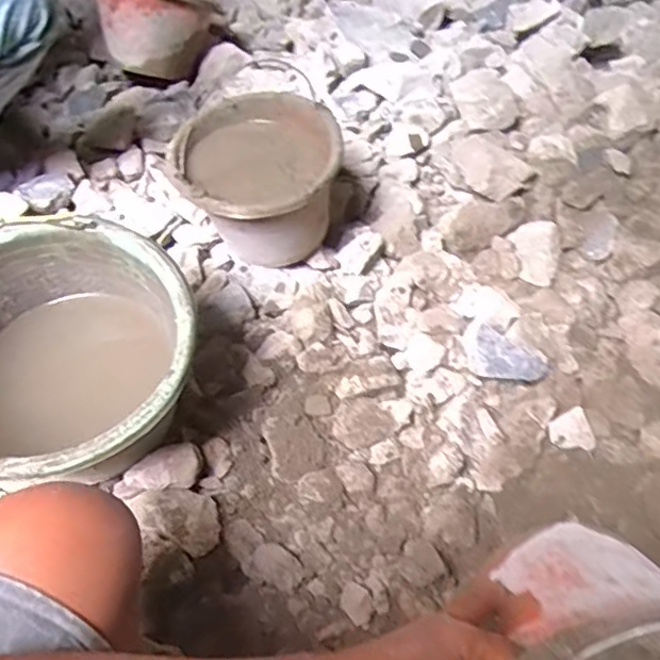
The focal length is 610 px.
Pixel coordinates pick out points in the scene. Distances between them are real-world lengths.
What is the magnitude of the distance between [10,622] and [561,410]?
2.008 ft

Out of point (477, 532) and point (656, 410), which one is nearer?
point (477, 532)

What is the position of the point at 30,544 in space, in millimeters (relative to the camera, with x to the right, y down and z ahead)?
(-188, 134, 382)

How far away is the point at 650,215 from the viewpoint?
3.312 ft

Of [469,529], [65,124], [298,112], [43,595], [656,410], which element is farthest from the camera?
[65,124]

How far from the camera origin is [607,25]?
1506mm

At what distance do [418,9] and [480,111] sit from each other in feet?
1.886

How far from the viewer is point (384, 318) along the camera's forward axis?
85.3 cm

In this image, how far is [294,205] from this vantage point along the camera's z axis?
0.760 meters

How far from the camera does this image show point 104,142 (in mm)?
1184

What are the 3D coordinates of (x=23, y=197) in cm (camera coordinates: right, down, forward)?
(-49.9, -21.6, 99.5)

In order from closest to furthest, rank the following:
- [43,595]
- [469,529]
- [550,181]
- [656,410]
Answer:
[43,595]
[469,529]
[656,410]
[550,181]

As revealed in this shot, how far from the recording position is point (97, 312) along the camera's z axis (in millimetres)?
760

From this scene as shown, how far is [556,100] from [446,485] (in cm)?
89.5

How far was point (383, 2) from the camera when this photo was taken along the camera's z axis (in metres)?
1.460

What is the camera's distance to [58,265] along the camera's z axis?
0.695 metres

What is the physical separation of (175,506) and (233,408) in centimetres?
15.2

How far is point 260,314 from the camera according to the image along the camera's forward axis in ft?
2.848

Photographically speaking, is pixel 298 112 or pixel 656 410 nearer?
pixel 656 410

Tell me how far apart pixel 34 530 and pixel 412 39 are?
4.369 feet

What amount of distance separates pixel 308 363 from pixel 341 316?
0.097 m

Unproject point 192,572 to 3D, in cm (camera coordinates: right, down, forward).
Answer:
(-14.8, 25.9, 65.4)
